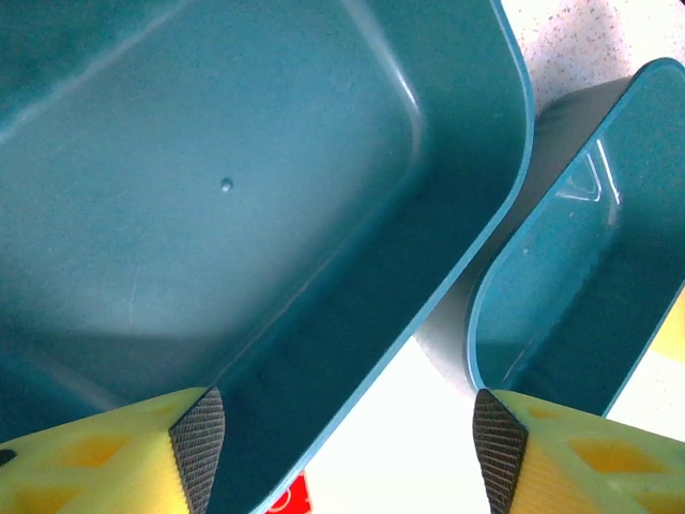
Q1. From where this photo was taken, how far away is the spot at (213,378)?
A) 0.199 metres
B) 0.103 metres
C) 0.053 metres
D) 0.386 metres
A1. A

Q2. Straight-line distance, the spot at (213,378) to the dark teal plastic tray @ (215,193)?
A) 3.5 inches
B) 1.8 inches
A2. A

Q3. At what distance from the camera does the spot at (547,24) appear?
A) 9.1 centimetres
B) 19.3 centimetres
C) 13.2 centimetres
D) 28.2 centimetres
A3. D

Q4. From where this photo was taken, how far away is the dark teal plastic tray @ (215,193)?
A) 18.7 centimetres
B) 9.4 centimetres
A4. A

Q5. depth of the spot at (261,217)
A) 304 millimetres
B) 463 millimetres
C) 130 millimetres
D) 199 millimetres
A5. D

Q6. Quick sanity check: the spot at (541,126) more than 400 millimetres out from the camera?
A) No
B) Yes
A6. A

